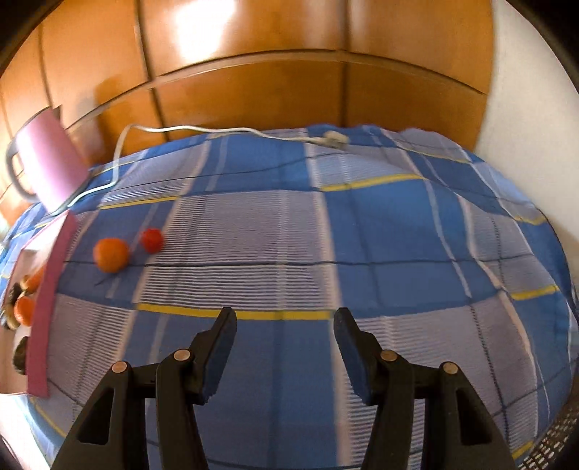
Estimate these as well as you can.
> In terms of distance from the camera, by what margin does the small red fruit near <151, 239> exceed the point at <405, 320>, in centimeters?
Roughly 4.7 centimetres
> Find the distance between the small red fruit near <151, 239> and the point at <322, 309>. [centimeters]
Roughly 17.0 centimetres
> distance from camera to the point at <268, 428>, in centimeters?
Roughly 10.1 centimetres
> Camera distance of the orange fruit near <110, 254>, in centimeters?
Roughly 16.8 centimetres
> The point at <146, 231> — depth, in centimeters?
Roughly 19.1 centimetres
